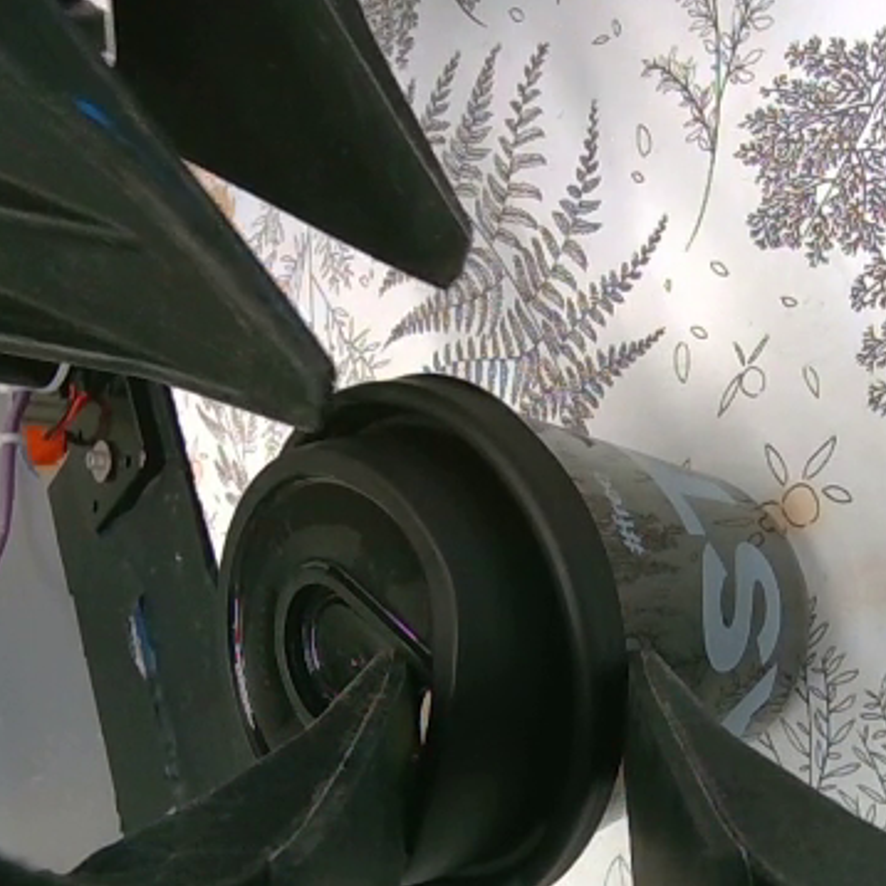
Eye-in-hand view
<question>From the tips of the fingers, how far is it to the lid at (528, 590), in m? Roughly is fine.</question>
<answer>0.02</answer>
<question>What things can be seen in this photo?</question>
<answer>A cup with a black lid, black gripper fingers, a white surface printed with plants, and some dark robot parts with wires.</answer>
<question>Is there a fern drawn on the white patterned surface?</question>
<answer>Yes, there is.</answer>
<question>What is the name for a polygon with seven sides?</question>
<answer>A heptagon.</answer>
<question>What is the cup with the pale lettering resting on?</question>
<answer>A white surface with plant drawings.</answer>
